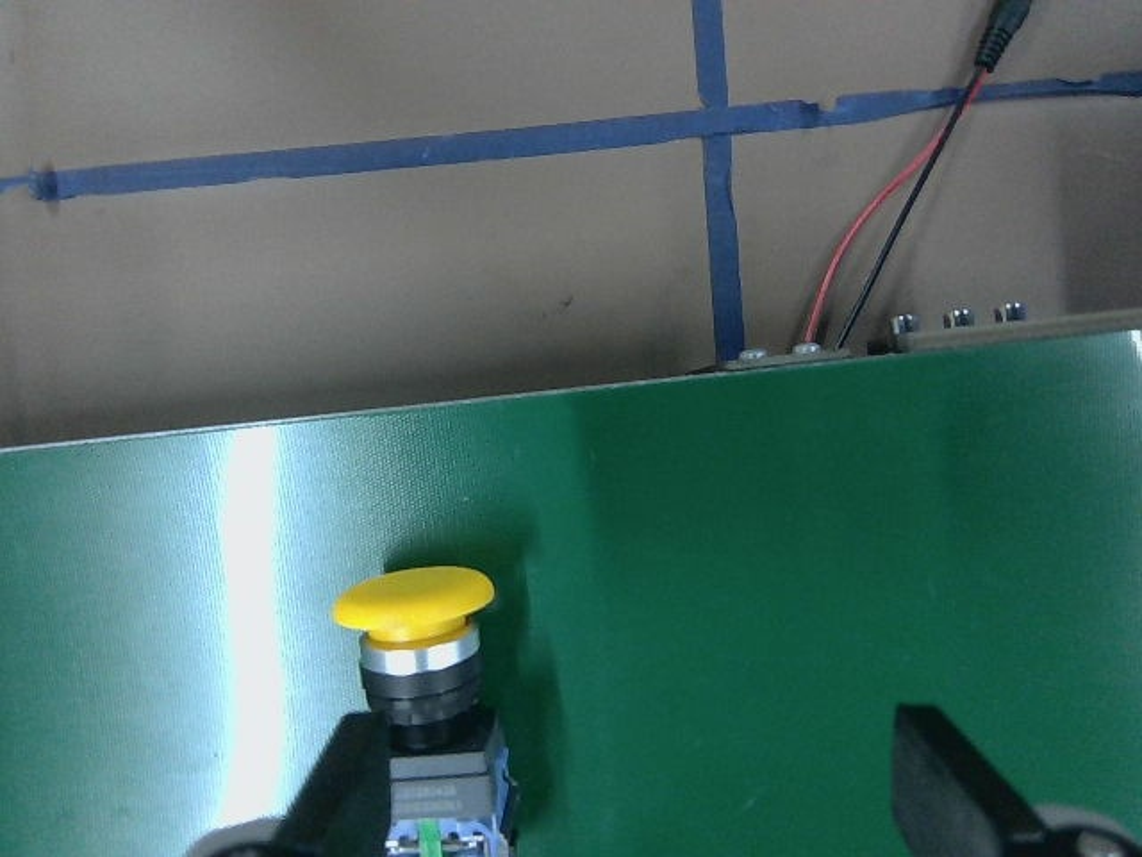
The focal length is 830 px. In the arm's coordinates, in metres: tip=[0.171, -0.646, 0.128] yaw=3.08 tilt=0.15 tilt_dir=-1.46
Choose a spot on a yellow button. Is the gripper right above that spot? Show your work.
Yellow button: at (418, 663)
Going straight down, the gripper lands at: (626, 652)
Gap right in the image ≈ -0.051 m
Gap up in the image ≈ 0.003 m
Image right, in the arm's axes = (cos(yaw), sin(yaw)) = (cos(3.08), sin(3.08)) = (-0.998, 0.062)
Image up, in the arm's axes = (-sin(yaw), cos(yaw)) = (-0.062, -0.998)
Move = gap right · image right + gap up · image up = -0.051 · (-0.998, 0.062) + 0.003 · (-0.062, -0.998) = (0.051, -0.006) m
Target = tip + move = (0.171, -0.646) + (0.051, -0.006) = (0.222, -0.652) m
Distance to move = √(0.051² + (-0.006)²) = 0.051 m
Lined up (within 0.02 m)? 0.051 ≥ 0.02, so no
